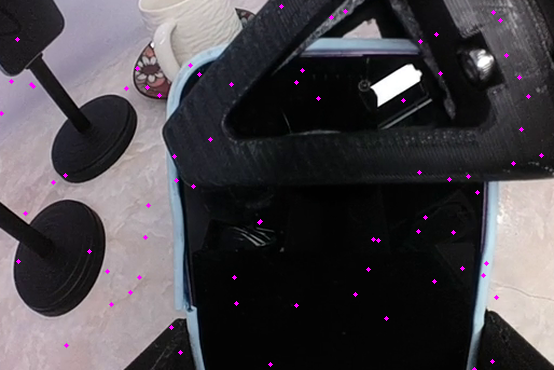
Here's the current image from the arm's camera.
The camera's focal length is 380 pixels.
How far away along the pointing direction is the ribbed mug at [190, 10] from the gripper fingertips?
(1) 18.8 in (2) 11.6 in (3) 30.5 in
2
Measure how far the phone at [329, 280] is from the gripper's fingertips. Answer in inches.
0.9 in
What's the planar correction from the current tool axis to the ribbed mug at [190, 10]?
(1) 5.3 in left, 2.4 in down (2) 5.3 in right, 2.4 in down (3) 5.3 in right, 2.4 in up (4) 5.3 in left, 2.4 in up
4
